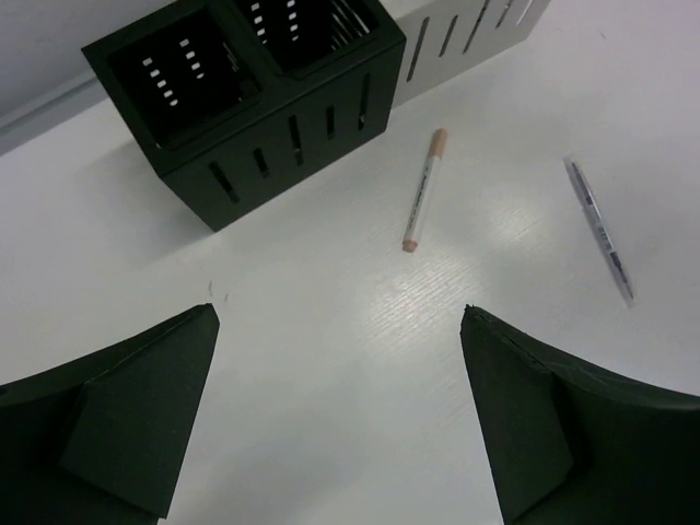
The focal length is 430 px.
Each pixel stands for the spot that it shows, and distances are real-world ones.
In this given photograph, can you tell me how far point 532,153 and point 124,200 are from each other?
0.388 meters

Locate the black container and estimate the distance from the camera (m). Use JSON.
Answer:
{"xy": [252, 98], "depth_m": 0.274}

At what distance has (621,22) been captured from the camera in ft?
1.483

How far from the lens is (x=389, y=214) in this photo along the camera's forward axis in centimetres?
39.7

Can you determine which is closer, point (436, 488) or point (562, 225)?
point (436, 488)

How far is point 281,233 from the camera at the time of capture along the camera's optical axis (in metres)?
0.390

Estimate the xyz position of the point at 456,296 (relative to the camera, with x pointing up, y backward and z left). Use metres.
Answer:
(-0.030, -0.383, -0.092)

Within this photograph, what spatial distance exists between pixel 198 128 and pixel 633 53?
0.450 meters

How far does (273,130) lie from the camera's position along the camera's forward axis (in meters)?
0.294

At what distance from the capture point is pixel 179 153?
266mm

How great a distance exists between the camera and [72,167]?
0.396m

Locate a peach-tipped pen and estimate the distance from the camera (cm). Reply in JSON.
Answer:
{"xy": [424, 189], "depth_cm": 39.5}

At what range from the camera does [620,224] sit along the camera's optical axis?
15.90 inches

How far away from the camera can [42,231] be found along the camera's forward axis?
15.04 inches

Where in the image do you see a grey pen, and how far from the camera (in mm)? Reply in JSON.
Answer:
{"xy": [599, 229], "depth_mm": 400}

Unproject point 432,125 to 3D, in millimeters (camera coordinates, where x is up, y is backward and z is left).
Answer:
(135, -418, -77)

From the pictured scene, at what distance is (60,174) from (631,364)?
1.793 feet

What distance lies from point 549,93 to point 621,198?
0.415 feet

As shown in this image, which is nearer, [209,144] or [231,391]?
[209,144]
